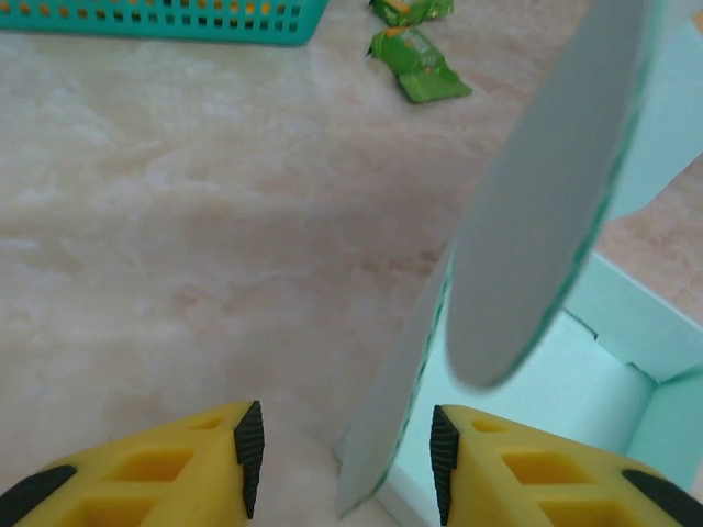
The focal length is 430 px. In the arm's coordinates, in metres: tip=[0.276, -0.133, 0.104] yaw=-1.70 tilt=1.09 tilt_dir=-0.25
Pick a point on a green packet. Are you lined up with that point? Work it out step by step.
Green packet: pixel (425, 77)
Spot straight below the gripper: (292, 490)
Gap right in the image ~ 0.077 m
Gap up in the image ~ 0.282 m
Image right, in the arm's axes = (cos(yaw), sin(yaw)) = (cos(-1.70), sin(-1.70)) = (-0.129, -0.992)
Image up, in the arm's axes = (-sin(yaw), cos(yaw)) = (0.992, -0.129)
Move = gap right * image right + gap up * image up = 0.077 * (-0.129, -0.992) + 0.282 * (0.992, -0.129) = (0.270, -0.113) m
New position = tip + move = (0.276, -0.133) + (0.270, -0.113) = (0.546, -0.246) m
Distance to move = sqrt(0.270**2 + (-0.113)**2) = 0.293 m
Lined up (within 0.02 m)? 0.293 >= 0.02, so no
